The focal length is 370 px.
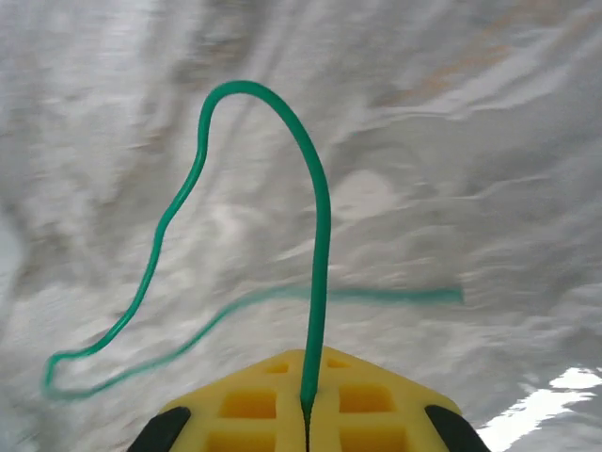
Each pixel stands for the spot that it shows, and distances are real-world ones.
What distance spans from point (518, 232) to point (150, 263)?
0.18 metres

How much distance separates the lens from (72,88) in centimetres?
22.9

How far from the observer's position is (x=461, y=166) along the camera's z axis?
0.432 ft

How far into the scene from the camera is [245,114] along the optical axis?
0.17m

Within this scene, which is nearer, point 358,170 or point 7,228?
point 358,170

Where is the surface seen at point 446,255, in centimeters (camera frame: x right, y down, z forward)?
(5.4, 1.1, 13.7)

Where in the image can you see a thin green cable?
(320, 217)

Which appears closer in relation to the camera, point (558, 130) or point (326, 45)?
point (558, 130)

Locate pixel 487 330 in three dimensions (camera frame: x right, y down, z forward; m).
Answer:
(0.068, 0.038, 0.133)

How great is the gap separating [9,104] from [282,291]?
0.25 metres

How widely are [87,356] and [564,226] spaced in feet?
0.94

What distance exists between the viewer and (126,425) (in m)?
0.24

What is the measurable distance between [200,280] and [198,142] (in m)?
0.07

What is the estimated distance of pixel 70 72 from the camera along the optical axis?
0.23 metres

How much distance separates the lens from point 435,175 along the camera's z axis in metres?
0.14

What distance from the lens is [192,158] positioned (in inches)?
7.47

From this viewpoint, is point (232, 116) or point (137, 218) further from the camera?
point (137, 218)

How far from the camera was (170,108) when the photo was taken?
0.19 meters
